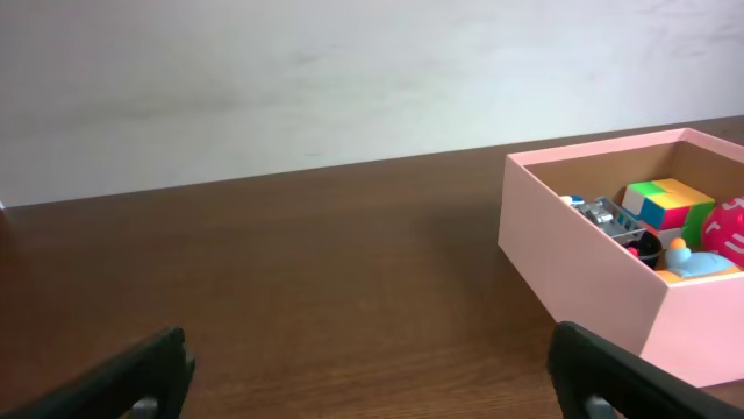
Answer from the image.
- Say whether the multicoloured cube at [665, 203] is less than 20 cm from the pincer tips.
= no
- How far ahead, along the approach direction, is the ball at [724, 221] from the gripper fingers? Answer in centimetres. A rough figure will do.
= 18
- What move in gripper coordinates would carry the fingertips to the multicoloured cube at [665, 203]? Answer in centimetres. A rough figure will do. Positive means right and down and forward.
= [27, 8, 25]
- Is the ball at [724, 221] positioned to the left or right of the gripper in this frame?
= right
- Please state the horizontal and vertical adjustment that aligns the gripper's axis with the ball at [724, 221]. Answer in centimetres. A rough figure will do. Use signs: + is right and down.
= [27, 6]
